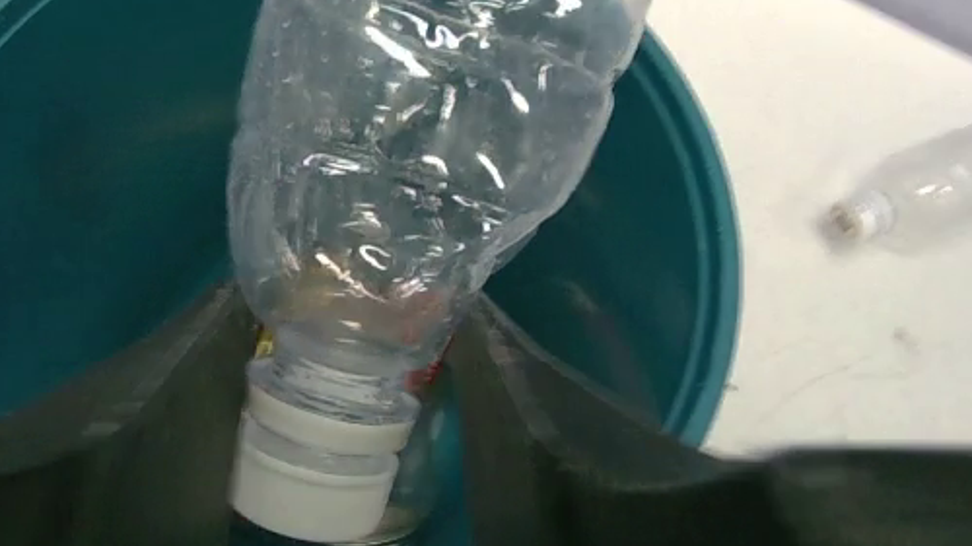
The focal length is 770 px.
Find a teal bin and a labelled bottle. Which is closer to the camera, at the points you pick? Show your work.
Teal bin: pixel (51, 204), depth: about 30.1 cm
Labelled bottle: pixel (939, 185), depth: about 54.2 cm
Compare the depths: 30.1 < 54.2
Closer to the camera: teal bin
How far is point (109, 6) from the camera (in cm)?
27.6
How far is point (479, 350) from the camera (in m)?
0.109
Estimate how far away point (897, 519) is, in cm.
3.1
